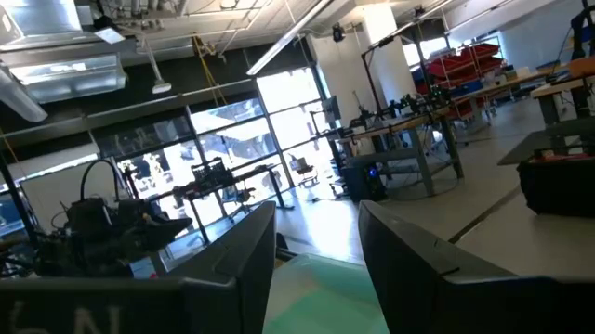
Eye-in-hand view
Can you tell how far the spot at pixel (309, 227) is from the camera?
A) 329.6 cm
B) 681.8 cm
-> A
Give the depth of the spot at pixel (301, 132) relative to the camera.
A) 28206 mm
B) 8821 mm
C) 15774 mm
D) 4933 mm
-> D
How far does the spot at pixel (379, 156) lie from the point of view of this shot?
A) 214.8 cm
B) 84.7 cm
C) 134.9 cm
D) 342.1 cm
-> D
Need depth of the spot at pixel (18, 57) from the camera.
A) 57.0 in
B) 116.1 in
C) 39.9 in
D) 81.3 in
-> B
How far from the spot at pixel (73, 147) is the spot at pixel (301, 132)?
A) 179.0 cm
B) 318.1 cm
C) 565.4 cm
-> B
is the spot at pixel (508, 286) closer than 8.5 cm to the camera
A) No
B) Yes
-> B
